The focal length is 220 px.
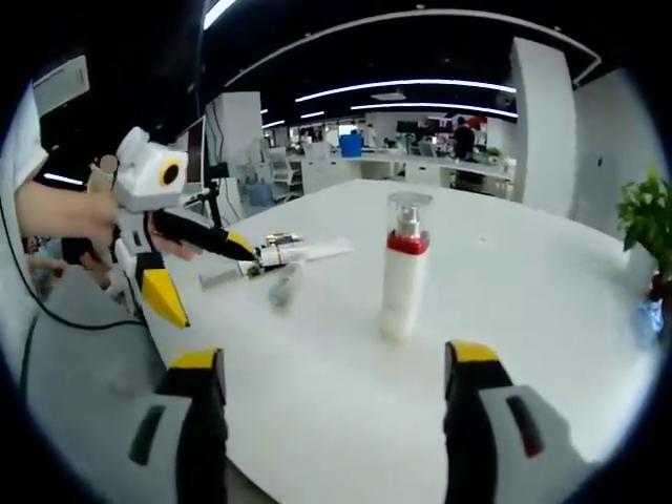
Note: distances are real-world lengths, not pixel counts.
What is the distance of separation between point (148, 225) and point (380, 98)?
598.1cm

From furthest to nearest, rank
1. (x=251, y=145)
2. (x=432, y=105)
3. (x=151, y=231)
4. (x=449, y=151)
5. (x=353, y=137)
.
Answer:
1. (x=432, y=105)
2. (x=251, y=145)
3. (x=449, y=151)
4. (x=353, y=137)
5. (x=151, y=231)

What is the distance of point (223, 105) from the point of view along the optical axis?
337.5 cm

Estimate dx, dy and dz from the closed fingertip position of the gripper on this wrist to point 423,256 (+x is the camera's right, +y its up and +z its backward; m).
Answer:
(0.071, 0.050, -0.064)

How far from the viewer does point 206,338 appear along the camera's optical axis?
9.98 inches

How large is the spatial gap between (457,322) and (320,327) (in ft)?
0.60

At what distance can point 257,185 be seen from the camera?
3.42m

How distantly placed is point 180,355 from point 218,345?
64 millimetres

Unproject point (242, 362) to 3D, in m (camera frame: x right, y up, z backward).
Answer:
(-0.110, -0.134, -0.222)

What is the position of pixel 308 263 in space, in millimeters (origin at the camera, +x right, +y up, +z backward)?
(-50, -24, -422)

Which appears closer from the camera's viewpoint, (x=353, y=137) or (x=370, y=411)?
(x=370, y=411)

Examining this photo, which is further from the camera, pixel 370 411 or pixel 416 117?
pixel 416 117

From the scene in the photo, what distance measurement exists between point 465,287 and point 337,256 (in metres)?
0.25

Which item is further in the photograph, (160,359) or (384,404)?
(160,359)

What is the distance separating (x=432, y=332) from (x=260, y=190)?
3620 millimetres

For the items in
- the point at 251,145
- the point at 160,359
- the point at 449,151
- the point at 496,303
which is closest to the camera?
the point at 160,359

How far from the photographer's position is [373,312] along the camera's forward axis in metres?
0.29

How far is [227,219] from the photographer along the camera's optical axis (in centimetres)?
201.2

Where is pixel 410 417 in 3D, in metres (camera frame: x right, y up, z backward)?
(0.071, -0.156, -0.153)

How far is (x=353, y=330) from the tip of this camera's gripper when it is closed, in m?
0.14

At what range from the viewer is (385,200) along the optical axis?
788mm

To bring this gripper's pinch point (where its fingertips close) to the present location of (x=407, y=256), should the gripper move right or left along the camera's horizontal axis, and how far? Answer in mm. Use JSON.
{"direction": "right", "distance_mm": 55}

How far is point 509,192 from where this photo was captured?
1.98 meters

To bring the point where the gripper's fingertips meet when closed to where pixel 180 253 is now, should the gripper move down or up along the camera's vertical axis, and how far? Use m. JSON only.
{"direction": "up", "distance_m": 0.052}

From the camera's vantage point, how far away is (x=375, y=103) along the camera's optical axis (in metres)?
4.75

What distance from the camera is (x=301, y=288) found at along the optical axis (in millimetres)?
353

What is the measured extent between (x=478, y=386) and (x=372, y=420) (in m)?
0.15
